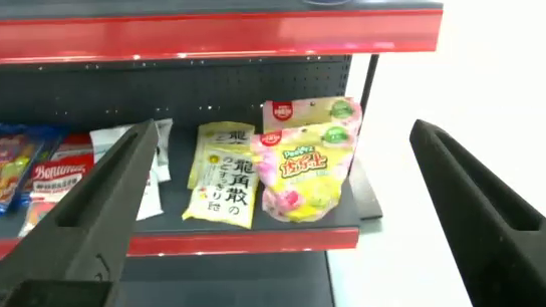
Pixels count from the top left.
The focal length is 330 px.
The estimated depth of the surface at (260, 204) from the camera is 0.64 m.
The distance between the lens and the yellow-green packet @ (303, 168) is 0.55 m.
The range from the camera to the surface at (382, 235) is 1.11 m.
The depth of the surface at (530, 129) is 1.56 m.
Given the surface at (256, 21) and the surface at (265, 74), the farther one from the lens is the surface at (265, 74).
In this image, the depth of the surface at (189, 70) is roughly 0.67 m.
